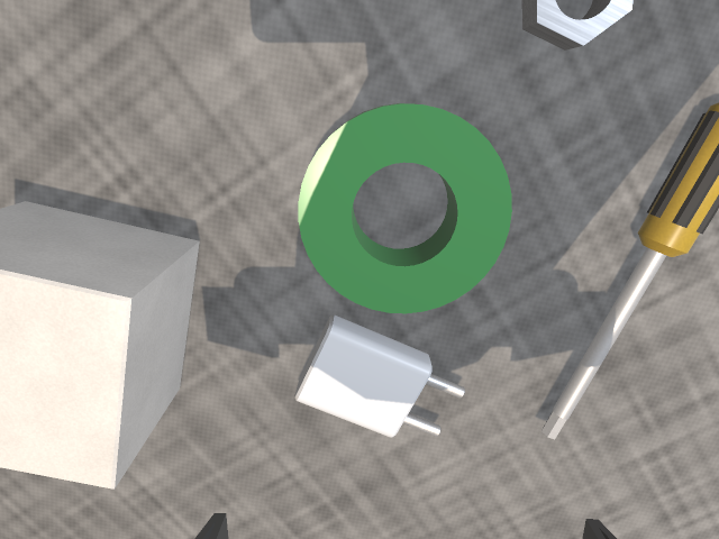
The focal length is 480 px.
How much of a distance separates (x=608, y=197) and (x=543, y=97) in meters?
0.04

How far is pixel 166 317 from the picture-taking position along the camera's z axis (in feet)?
0.49

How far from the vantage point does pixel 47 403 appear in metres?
0.13

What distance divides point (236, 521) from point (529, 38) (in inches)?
8.61

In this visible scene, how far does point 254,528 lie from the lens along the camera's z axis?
0.21 meters

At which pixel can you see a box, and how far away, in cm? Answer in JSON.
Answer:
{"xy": [87, 339], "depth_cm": 12.2}

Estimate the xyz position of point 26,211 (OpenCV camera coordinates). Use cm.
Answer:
(-10.7, -1.9, 15.5)

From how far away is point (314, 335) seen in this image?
180 millimetres

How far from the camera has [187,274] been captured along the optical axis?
16.2 centimetres

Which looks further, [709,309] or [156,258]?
[709,309]

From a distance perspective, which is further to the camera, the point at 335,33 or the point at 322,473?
the point at 322,473

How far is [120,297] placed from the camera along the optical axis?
119mm

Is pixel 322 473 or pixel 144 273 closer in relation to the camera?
pixel 144 273

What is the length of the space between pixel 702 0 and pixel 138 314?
0.605 feet

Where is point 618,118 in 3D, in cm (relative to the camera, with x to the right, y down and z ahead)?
(8.2, -4.8, 15.3)

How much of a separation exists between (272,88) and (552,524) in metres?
0.21

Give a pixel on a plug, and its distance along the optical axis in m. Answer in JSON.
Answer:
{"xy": [369, 378], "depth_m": 0.170}

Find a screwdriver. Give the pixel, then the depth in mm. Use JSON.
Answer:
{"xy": [663, 237], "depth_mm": 151}

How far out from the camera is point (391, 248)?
16.8 centimetres

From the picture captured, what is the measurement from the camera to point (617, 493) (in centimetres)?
20.3
